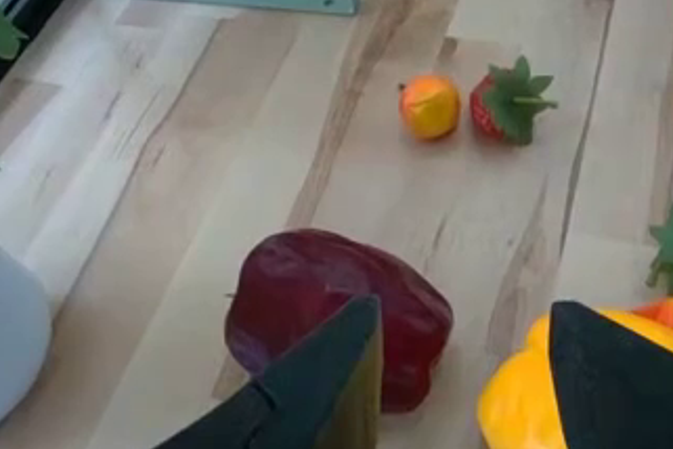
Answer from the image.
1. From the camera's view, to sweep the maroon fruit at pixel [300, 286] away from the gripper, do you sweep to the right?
No
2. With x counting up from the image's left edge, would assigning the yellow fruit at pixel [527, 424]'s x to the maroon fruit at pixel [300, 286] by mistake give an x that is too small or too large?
Too large
